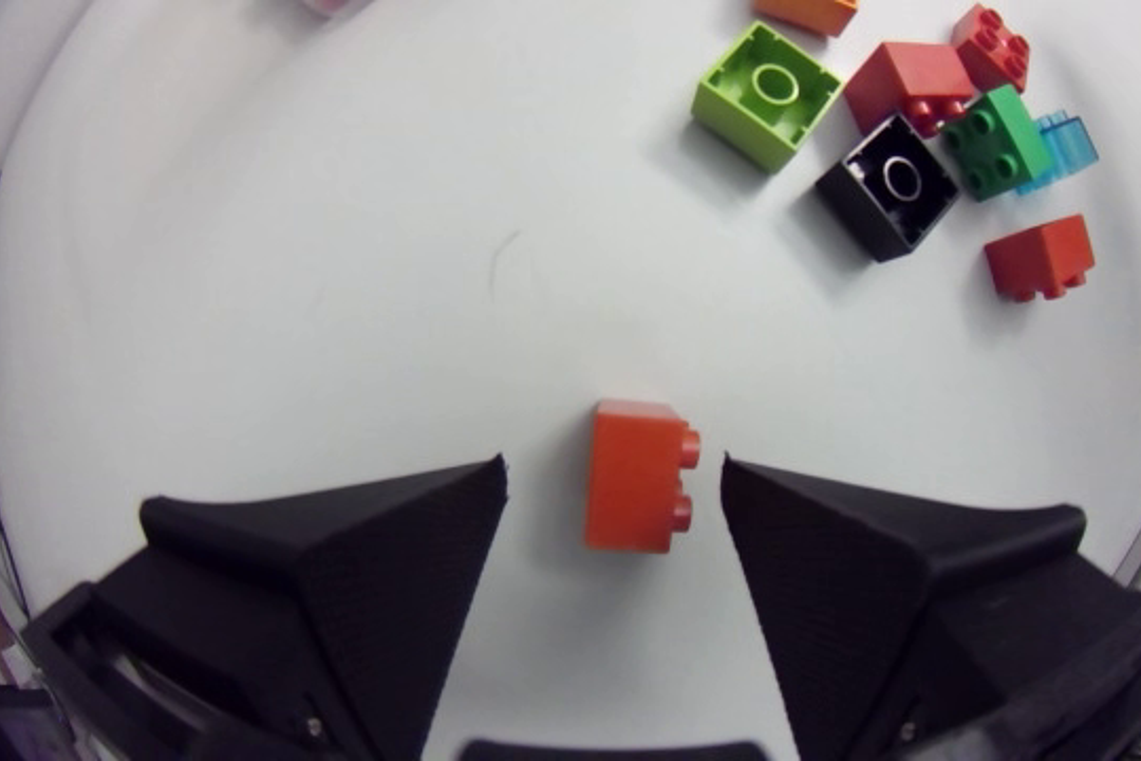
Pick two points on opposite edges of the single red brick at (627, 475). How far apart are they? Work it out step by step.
Actual size ≈ 2.0 cm
Edges: (589, 472), (681, 481)
Apparent size = √((681 − 589)² + (481 − 472)²) = 92 px
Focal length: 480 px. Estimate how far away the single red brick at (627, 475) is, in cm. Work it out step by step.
Distance from the camera = focal length × actual size / apparent size = 480 × 2.0 / 92 = 10.4 cm
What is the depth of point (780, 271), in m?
0.13
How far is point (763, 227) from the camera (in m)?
0.13
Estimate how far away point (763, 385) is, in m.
0.13
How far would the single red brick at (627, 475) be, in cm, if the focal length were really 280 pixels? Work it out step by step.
Distance from the camera = focal length × actual size / apparent size = 280 × 2.0 / 92 = 6.1 cm
